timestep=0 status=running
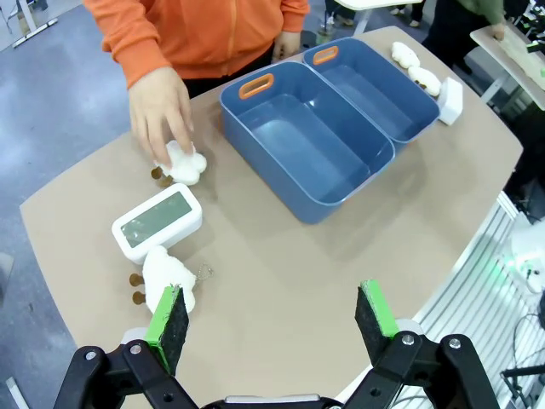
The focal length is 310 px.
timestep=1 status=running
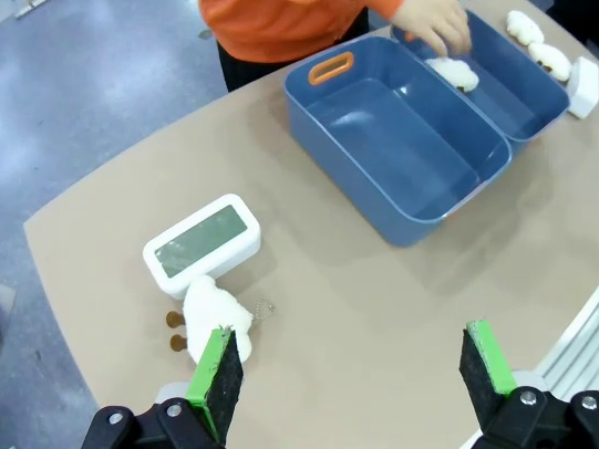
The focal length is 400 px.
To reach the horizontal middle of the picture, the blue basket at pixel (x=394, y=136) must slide left.
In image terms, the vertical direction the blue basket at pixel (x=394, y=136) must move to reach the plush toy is down.
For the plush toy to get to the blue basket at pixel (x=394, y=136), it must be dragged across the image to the right.
